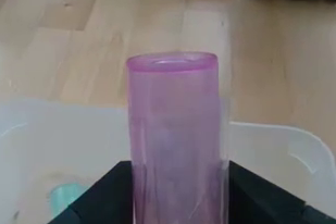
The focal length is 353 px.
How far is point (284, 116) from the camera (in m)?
0.277
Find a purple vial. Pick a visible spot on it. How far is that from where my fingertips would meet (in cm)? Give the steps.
Where the fingertips would meet: pixel (183, 179), depth ≈ 10.9 cm
Purple vial: pixel (174, 167), depth ≈ 9.0 cm
Ahead = object depth - fingertip depth = 9.0 - 10.9 = -1.9 cm
Right of the fingertips ≈ -0.4 cm
Down from the fingertips ≈ -0.6 cm
Straight-line distance = sqrt(ahead^2 + right^2 + down^2) = sqrt((-1.9)^2 + (-0.4)^2 + (-0.6)^2) = 2.0 cm
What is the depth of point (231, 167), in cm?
10.1
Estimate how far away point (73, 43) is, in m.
0.327
